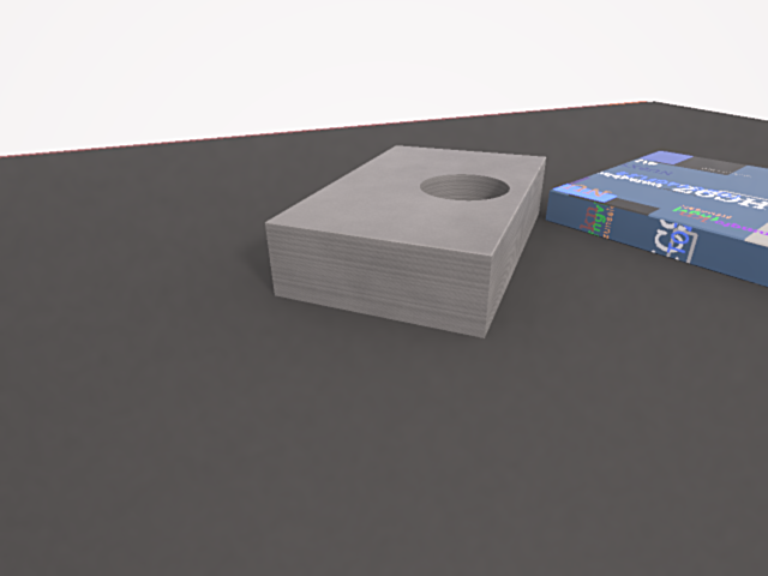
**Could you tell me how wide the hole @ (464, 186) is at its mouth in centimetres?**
4.6 centimetres

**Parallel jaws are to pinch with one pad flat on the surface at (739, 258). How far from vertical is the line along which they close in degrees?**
90 degrees

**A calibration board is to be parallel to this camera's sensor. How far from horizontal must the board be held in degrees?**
62 degrees

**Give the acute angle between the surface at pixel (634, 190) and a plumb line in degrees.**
90 degrees

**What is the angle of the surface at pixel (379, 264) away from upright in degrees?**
0 degrees

